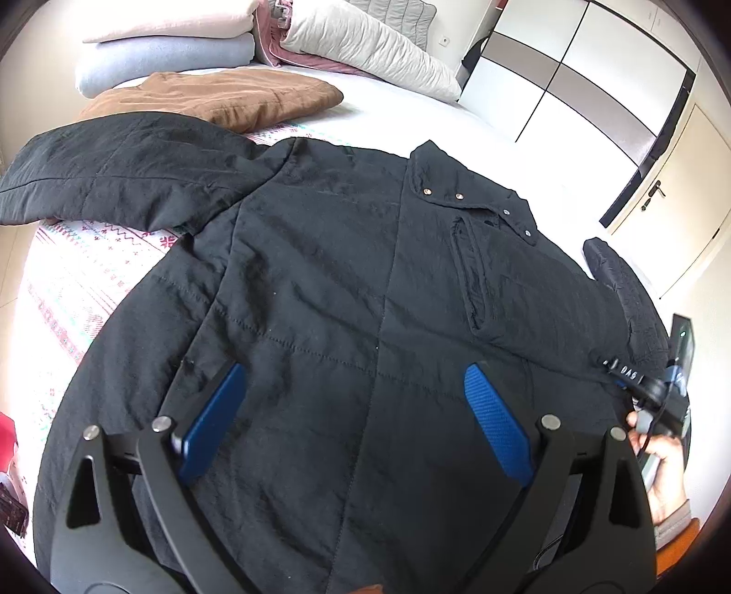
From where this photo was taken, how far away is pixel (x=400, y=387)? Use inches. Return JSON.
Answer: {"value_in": 6.6}
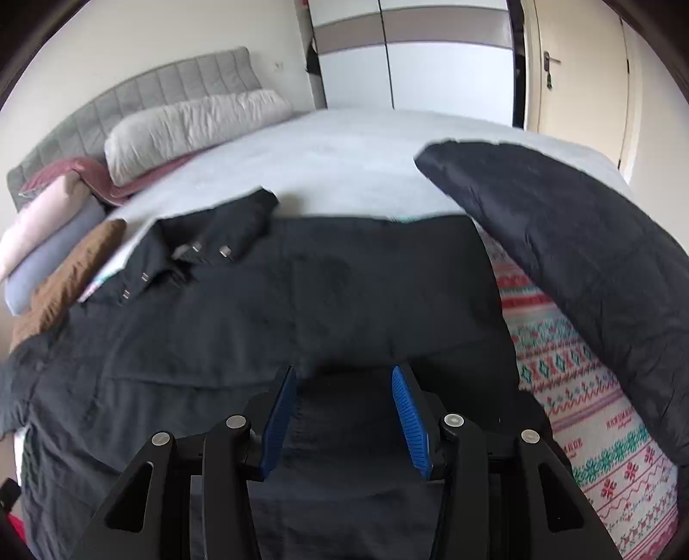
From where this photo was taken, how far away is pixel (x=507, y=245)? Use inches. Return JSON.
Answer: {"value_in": 9.0}
